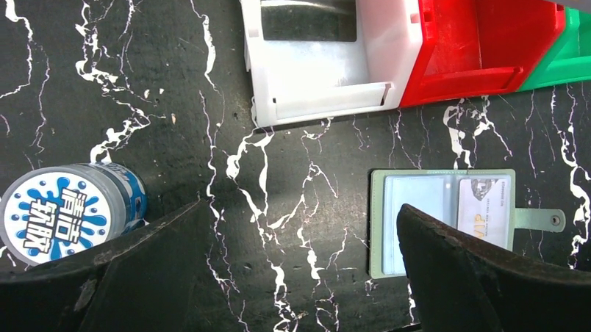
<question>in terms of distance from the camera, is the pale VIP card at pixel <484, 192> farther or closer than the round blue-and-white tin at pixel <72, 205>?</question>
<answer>farther</answer>
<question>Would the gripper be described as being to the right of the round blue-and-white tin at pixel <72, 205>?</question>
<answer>yes</answer>
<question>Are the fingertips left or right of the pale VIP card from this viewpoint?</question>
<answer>left</answer>
